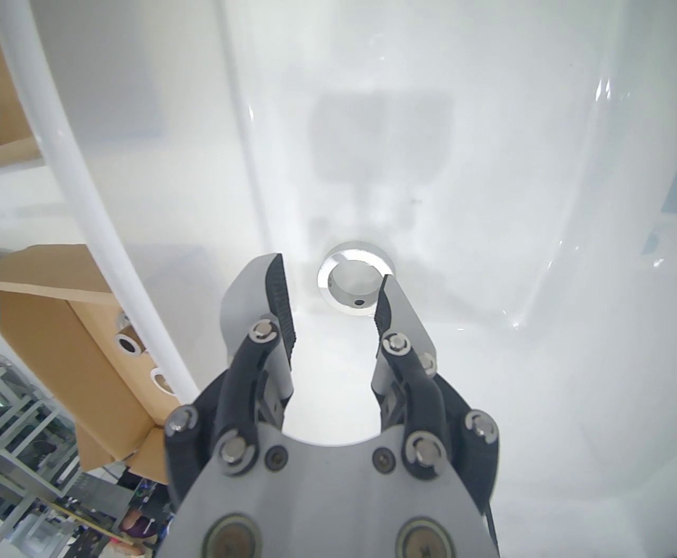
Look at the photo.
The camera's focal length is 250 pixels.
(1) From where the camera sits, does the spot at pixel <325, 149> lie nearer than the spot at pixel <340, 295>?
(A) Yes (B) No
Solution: (A)
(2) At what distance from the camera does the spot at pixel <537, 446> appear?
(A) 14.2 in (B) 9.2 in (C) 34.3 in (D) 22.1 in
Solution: (B)
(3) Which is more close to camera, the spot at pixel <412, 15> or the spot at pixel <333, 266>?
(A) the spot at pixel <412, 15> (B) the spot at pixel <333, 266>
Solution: (A)
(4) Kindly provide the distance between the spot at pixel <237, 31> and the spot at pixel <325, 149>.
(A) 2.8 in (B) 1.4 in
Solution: (A)
